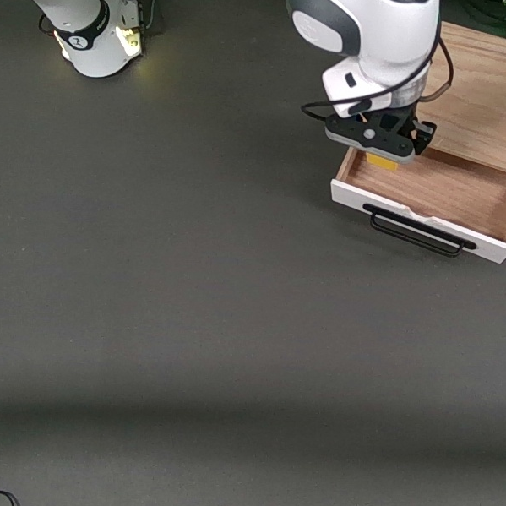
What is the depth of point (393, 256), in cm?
108.9
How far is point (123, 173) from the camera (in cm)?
117.8
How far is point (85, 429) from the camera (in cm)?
99.4
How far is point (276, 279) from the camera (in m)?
1.085
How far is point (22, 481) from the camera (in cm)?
97.1
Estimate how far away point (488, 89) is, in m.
0.966
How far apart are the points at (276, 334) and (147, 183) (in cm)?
42.7
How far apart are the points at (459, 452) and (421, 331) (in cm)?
21.8
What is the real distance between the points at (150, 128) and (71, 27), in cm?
25.1
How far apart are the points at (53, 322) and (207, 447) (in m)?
0.387
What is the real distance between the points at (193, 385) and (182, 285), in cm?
19.6
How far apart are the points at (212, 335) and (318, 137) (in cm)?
47.3
